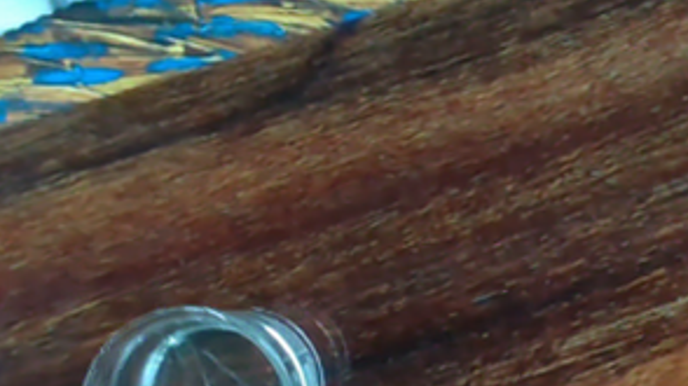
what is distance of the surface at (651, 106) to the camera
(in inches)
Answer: 19.5
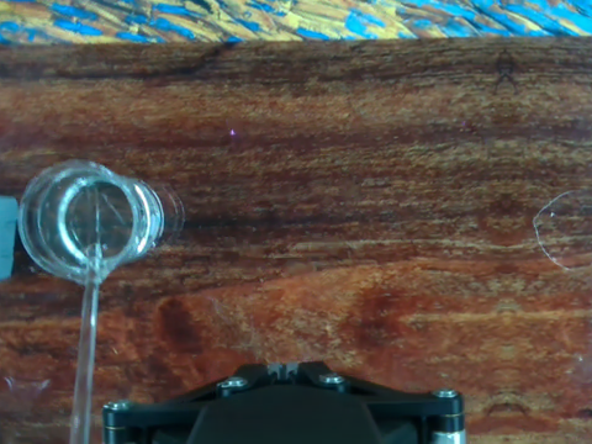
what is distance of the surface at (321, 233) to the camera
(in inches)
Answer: 19.2
